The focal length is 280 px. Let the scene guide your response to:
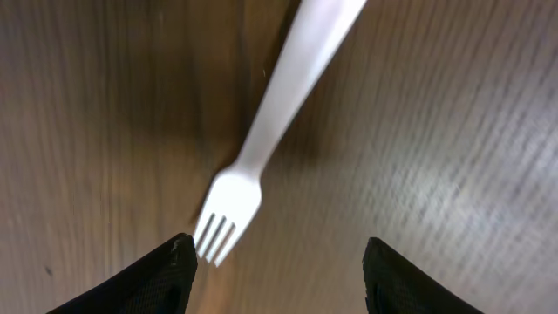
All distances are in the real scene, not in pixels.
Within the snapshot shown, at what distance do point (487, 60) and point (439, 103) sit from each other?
22 mm

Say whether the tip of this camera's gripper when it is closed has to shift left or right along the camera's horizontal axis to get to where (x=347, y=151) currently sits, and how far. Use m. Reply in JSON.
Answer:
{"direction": "right", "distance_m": 0.033}

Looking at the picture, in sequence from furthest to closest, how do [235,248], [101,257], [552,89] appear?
[101,257]
[235,248]
[552,89]

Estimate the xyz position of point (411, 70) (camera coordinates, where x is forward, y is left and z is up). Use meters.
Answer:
(0.115, -0.055, 0.035)

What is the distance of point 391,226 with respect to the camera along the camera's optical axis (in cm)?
13.8

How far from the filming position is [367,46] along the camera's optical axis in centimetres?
11.5

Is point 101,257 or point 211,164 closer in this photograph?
point 211,164

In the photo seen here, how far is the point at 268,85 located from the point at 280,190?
0.172ft

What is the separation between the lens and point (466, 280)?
13.9 cm

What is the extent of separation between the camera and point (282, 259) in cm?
15.7

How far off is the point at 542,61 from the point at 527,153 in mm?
36

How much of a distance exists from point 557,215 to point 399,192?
2.56 inches

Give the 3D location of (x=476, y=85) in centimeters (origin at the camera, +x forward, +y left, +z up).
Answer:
(11.2, -8.0, 2.8)

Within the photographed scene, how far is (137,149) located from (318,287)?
12.6 centimetres

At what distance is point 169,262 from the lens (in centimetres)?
7.8

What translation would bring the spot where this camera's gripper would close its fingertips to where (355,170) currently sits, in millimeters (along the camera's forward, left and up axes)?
(38, -37, 28)

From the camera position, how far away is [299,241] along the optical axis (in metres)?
0.151

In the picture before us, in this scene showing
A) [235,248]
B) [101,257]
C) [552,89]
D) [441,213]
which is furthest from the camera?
[101,257]

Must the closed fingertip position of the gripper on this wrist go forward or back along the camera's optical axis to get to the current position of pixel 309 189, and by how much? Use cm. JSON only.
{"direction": "forward", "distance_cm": 4.6}

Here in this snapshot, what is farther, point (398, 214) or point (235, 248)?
point (235, 248)

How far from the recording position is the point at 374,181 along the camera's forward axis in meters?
0.133

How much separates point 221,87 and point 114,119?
0.210 ft

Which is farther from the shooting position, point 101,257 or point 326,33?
point 101,257

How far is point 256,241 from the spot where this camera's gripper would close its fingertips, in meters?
0.064

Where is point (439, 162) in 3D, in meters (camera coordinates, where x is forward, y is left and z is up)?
(0.124, -0.072, -0.003)

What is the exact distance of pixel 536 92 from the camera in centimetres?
10.9

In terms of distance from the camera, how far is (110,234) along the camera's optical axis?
178mm
